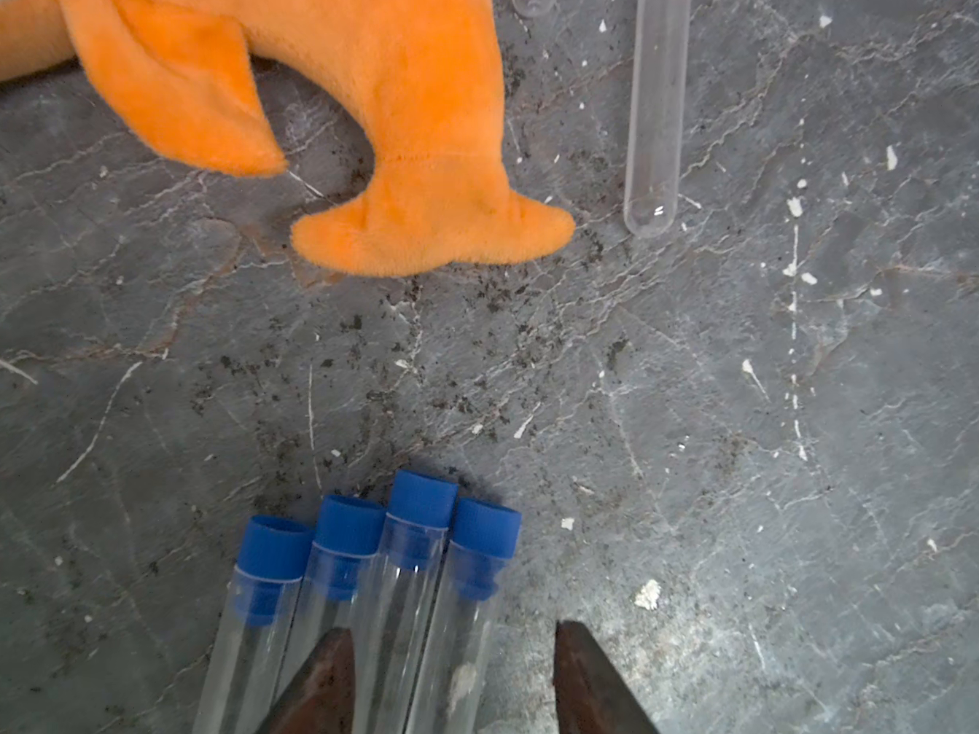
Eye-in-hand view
In its own frame, the gripper should go toward the plush shark at x=407, y=116 by one centimetre to the left and nine centimetres up.
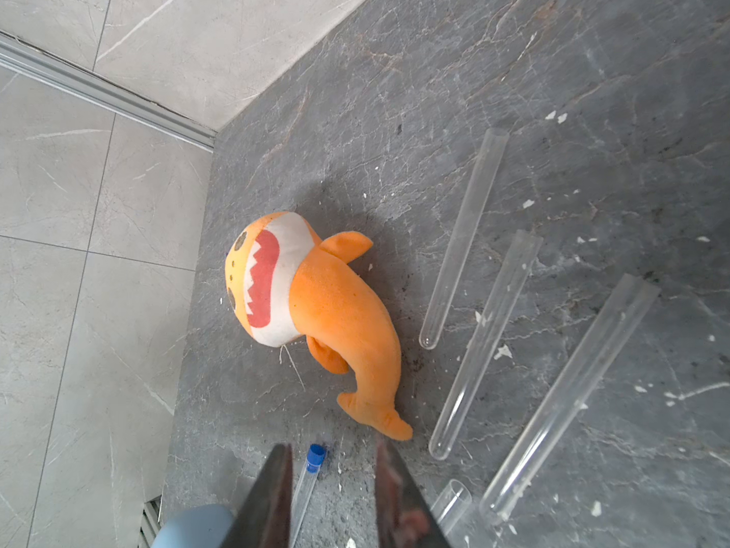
In its own frame, the gripper should go toward the thin capped tube at x=303, y=492 by three centimetres to the left and twenty-five centimetres down.
